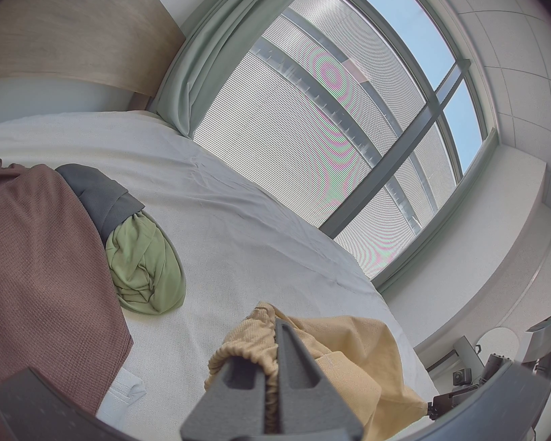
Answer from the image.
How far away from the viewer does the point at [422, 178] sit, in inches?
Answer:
Roughly 55.0 in
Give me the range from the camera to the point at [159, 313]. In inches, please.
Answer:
Roughly 6.3 in
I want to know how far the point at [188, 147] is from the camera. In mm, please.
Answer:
Roughly 750 mm
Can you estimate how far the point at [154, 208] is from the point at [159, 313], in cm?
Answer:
Roughly 20.9 cm
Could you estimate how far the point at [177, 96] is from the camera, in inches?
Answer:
Roughly 28.3 in
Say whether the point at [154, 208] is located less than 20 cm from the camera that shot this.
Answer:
No
